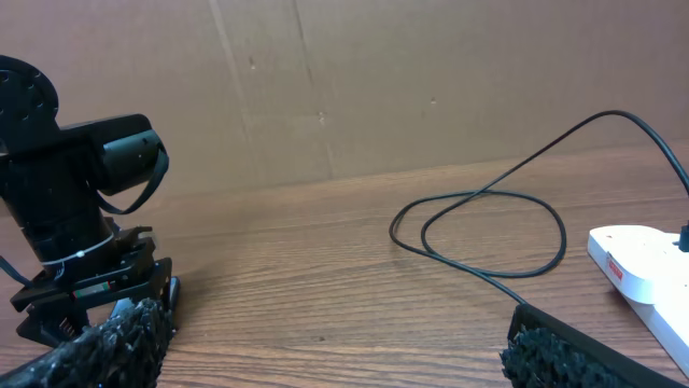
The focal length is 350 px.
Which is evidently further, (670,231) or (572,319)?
(670,231)

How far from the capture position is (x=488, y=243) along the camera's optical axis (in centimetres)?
39.8

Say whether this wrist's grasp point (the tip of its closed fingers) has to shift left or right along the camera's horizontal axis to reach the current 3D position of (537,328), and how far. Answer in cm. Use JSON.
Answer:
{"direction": "right", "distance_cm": 4.7}

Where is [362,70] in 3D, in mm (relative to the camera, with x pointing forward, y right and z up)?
(570, 35, 199)

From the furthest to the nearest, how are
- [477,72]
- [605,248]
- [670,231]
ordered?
[477,72], [670,231], [605,248]

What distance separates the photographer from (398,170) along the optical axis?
631 mm

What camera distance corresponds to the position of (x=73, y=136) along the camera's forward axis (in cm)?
29.4

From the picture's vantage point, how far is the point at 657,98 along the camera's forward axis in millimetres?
510

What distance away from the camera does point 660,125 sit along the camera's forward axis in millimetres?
523

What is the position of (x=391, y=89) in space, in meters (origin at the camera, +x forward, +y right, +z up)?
(0.575, 0.083, 0.168)

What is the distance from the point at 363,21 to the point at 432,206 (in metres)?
0.304

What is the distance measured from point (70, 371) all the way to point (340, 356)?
0.271 m

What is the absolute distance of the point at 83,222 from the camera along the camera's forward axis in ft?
1.008

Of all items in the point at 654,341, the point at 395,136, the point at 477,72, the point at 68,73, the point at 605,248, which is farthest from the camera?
the point at 68,73

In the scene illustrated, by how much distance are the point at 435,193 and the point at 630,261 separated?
0.275m

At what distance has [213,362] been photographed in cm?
32.5

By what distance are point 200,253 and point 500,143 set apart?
505 mm

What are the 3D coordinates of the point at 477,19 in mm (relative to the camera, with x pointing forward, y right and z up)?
(509, 201, 253)

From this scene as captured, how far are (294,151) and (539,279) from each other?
0.455m

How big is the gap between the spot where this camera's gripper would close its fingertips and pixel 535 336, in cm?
4.8

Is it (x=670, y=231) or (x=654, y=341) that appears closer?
(x=654, y=341)

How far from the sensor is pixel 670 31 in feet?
1.559

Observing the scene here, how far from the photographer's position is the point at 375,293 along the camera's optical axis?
36.3cm

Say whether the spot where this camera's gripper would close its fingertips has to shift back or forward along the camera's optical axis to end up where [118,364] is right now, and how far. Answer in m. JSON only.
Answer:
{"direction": "back", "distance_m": 0.021}

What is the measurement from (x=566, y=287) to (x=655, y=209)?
0.568 feet

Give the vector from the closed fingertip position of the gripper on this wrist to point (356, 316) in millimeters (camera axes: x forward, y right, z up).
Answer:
(246, 16, -86)
